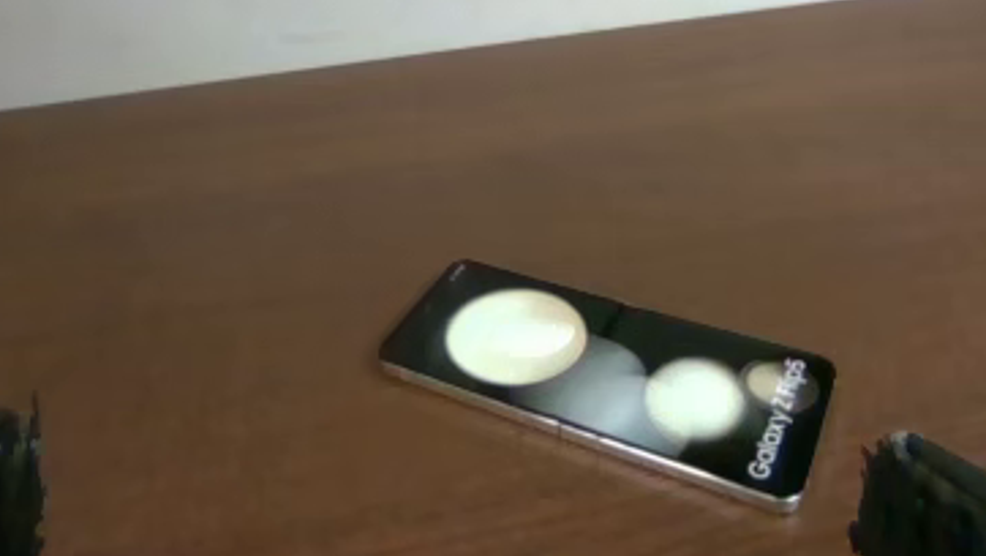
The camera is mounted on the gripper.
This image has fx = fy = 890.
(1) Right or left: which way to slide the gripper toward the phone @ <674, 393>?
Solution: Right.
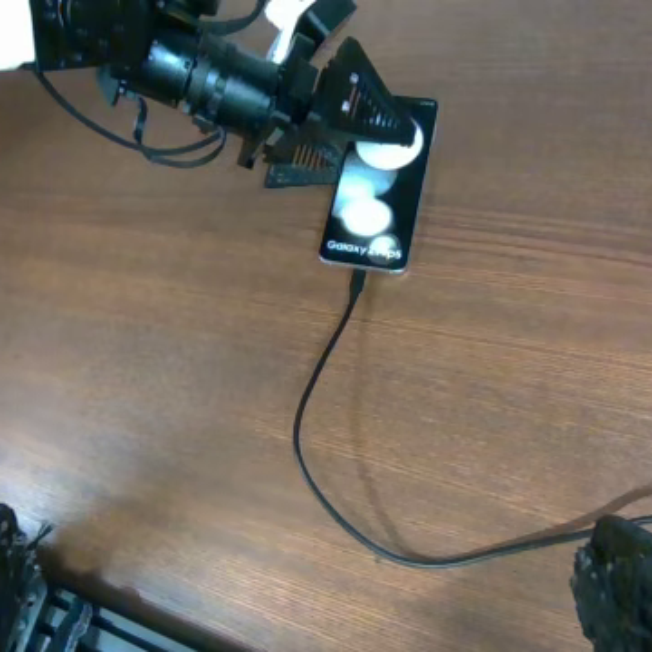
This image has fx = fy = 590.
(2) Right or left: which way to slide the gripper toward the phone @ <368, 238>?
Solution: Right.
